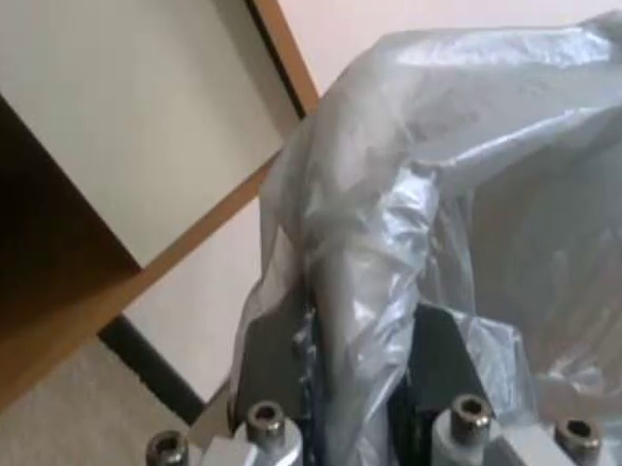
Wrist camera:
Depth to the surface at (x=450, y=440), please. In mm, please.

Approximately 95 mm

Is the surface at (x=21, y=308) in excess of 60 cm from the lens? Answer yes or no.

No

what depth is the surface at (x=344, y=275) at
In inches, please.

Approximately 4.6 in

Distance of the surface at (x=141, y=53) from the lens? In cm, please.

Approximately 32.8 cm

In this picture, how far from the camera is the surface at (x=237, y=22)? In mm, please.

Approximately 338 mm

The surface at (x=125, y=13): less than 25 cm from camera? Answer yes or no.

No

